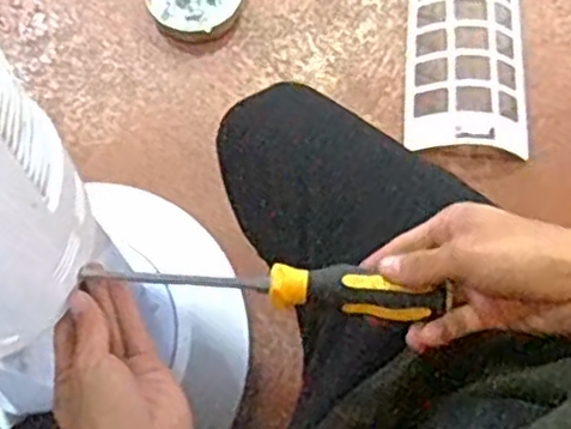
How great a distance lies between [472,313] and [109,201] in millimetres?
468

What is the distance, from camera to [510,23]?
0.947 m

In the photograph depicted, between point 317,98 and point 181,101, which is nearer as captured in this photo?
point 317,98

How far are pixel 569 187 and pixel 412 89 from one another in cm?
19.8

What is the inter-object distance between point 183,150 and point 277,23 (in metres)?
0.208

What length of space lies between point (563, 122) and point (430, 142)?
0.155m

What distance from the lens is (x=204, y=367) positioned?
0.787 meters

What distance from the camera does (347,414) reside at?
21.28 inches

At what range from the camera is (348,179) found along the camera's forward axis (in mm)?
662

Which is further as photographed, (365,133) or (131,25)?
(131,25)

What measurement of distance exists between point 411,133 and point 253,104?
28.7 cm

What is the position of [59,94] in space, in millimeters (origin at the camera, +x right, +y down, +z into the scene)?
(-277, -146, 949)

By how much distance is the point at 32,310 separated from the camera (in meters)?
0.509

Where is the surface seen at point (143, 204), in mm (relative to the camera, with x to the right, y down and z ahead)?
(-155, -11, 866)

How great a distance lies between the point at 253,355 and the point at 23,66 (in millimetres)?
456

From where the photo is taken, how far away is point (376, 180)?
0.660 m

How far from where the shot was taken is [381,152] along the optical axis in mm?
673

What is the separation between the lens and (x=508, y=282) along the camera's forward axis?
46.0 centimetres

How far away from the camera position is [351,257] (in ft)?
2.082

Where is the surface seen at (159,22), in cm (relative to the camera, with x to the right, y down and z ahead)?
(-15.4, -23.6, 95.7)
